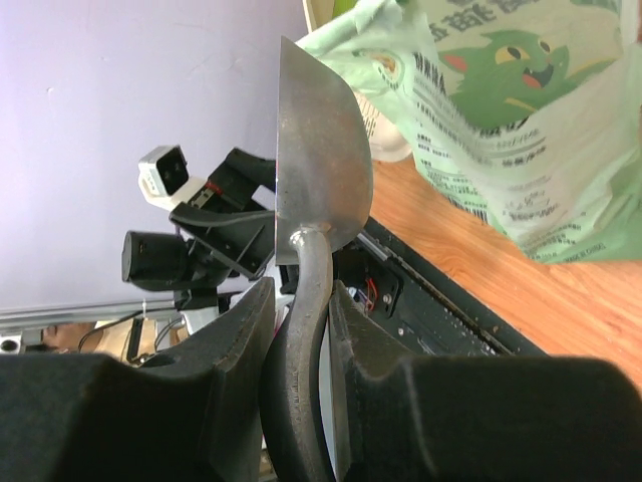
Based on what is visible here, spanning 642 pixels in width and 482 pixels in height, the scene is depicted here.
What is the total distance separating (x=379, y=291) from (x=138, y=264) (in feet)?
1.14

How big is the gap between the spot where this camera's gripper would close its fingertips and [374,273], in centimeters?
47.6

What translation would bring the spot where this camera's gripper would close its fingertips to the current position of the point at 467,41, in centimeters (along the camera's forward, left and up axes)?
(7.1, -9.2, 13.1)

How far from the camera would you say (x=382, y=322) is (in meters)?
0.60

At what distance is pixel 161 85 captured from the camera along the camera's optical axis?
0.69 meters

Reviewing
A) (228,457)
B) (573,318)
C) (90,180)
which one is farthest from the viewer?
(90,180)

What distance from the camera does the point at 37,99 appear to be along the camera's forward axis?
636mm

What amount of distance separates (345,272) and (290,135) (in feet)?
1.55

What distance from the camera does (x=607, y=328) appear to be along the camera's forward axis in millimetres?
318

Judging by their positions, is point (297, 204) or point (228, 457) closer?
point (228, 457)

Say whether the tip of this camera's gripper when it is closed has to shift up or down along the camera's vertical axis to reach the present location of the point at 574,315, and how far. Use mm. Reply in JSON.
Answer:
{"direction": "down", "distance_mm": 49}

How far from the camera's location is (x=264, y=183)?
451 millimetres

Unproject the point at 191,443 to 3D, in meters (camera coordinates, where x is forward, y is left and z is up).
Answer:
(0.057, 0.019, -0.030)

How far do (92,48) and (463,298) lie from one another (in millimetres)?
683

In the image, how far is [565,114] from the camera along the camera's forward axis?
7.60 inches

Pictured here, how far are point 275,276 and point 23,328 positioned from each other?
1.863 feet

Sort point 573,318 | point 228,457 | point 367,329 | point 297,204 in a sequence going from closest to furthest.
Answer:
point 228,457 < point 367,329 < point 297,204 < point 573,318

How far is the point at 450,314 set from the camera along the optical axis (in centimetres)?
48.1

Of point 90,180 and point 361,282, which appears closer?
point 361,282

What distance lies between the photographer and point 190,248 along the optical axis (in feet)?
1.50

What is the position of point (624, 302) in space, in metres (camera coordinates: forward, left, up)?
(0.307, -0.243, -0.051)

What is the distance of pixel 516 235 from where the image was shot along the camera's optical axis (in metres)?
0.28

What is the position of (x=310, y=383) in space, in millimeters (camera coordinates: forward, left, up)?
(100, 2, -37)

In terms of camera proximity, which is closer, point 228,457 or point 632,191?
point 228,457

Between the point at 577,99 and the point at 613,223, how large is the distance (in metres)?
0.12

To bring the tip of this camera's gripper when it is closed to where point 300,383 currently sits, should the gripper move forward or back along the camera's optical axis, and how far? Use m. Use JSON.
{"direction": "back", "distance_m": 0.050}

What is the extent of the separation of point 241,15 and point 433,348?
0.64 meters
